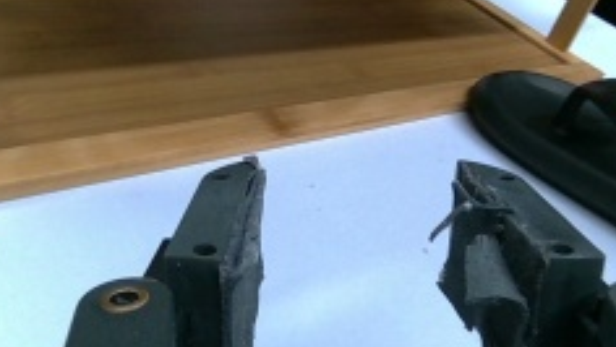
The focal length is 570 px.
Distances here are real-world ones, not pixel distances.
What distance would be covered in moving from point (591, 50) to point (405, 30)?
0.204 m

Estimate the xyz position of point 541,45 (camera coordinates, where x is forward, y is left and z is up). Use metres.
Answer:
(0.475, -0.196, 0.107)

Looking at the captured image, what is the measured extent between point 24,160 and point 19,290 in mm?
60

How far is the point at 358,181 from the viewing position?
0.286 meters

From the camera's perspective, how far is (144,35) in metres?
0.338

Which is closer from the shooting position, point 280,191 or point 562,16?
point 280,191

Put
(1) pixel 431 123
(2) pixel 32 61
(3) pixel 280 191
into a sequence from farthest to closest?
(1) pixel 431 123 → (2) pixel 32 61 → (3) pixel 280 191

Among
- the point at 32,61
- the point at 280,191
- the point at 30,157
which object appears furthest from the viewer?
the point at 32,61

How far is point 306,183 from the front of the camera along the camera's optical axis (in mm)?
275

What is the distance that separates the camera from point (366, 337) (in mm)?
213

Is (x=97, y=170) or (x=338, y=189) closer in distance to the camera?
(x=97, y=170)

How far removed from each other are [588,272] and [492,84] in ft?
0.996

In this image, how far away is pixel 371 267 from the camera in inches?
9.52

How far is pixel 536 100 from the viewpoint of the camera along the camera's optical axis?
0.351 meters

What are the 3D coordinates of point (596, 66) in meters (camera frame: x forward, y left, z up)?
(0.494, -0.253, 0.094)

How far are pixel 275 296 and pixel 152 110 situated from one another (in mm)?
120

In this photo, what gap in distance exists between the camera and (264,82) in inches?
12.94

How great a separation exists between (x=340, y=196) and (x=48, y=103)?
14.5 cm

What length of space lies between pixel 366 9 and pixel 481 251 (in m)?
0.393

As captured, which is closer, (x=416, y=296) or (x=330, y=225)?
(x=416, y=296)

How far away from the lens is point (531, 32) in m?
0.489

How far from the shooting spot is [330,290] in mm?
226

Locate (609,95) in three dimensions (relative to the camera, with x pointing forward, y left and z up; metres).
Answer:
(0.309, -0.165, 0.043)
